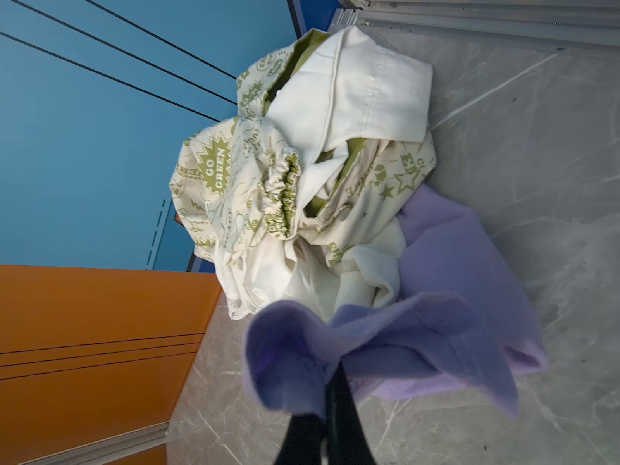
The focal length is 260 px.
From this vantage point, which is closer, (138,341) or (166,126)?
(166,126)

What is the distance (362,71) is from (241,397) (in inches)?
20.44

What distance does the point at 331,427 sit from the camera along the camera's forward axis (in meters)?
0.07

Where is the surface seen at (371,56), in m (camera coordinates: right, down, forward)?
(0.060, -0.159, 0.243)

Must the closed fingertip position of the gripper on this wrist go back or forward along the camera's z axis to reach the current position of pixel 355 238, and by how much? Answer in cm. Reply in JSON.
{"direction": "forward", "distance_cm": 14.7}

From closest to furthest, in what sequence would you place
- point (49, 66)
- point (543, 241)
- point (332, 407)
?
point (332, 407) < point (543, 241) < point (49, 66)

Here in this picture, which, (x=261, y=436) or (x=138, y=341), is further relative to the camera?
(x=138, y=341)

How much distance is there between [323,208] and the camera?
0.750 ft

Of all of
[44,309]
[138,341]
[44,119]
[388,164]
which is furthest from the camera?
[138,341]

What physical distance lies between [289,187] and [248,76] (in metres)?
0.25

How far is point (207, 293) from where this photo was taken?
0.67 metres

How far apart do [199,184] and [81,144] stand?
173 mm

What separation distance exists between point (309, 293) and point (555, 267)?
193mm

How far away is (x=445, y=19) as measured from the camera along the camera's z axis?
26.9cm

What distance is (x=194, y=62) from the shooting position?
1.315 feet

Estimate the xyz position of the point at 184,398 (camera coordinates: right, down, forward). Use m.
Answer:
(-0.336, 0.419, 0.735)

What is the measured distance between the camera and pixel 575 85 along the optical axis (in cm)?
16.6

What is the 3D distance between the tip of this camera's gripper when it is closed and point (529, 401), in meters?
0.17

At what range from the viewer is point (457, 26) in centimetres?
25.3

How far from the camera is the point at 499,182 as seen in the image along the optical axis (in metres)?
0.20

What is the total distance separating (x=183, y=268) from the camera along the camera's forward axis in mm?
597

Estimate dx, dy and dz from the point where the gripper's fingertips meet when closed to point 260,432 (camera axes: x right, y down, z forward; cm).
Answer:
(-8.2, 24.6, 32.9)

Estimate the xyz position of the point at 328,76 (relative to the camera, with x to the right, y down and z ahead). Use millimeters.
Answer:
(18, -141, 246)

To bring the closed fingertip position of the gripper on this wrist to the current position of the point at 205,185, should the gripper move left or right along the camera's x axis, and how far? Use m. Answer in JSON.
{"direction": "left", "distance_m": 0.151}

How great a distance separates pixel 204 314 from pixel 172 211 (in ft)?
0.99

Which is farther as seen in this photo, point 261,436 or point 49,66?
point 261,436

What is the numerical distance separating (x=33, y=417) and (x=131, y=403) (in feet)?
0.62
